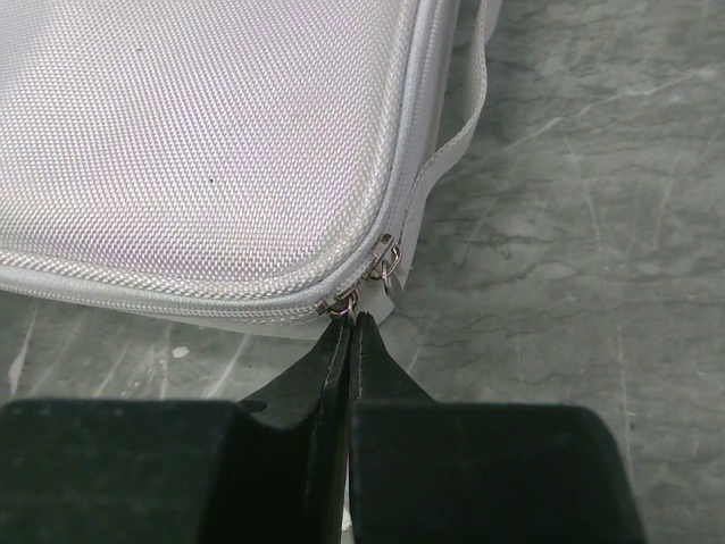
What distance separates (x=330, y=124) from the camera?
0.121 meters

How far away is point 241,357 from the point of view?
8.27 inches

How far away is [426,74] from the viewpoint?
0.411ft

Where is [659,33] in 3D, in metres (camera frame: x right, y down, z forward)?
(0.147, -0.118, 0.214)

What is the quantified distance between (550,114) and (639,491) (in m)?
0.170

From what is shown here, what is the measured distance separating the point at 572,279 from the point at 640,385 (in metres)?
0.051

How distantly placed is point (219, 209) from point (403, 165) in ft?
0.163

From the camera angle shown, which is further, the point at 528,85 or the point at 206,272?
the point at 528,85

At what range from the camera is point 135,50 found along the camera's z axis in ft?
0.442

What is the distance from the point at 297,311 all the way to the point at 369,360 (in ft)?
0.087

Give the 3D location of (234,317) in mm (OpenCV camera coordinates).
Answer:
(-33, 12, 117)

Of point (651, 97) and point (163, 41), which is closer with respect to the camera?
point (163, 41)

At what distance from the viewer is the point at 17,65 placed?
140mm

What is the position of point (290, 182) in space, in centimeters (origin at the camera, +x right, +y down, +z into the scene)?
(-1.9, -2.3, 11.7)

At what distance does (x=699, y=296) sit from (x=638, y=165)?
0.064 meters

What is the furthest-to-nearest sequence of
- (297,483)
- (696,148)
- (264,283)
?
1. (696,148)
2. (264,283)
3. (297,483)

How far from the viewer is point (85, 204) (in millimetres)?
120

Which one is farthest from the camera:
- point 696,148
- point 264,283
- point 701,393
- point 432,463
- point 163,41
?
point 696,148

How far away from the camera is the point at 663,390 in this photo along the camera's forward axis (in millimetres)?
181

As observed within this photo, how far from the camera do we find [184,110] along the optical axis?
125 millimetres

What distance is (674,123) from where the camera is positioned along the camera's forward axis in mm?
204

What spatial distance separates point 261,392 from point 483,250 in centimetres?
14.6

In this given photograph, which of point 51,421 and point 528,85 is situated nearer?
point 51,421
